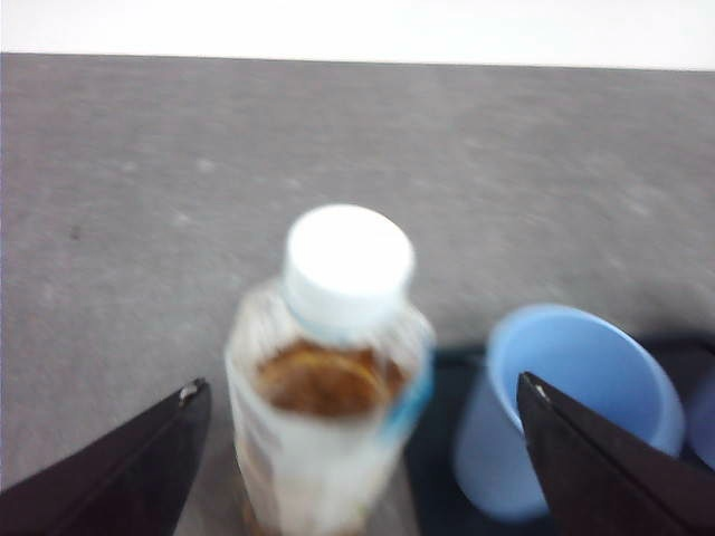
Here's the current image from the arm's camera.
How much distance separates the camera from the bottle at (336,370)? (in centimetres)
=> 13 cm.
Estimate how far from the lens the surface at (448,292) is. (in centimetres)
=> 41 cm.
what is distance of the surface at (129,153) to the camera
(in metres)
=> 0.47 m.
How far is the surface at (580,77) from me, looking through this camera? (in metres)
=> 0.69 m.
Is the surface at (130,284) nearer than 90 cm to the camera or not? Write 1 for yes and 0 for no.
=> 1
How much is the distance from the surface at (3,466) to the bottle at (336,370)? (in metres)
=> 0.26 m.
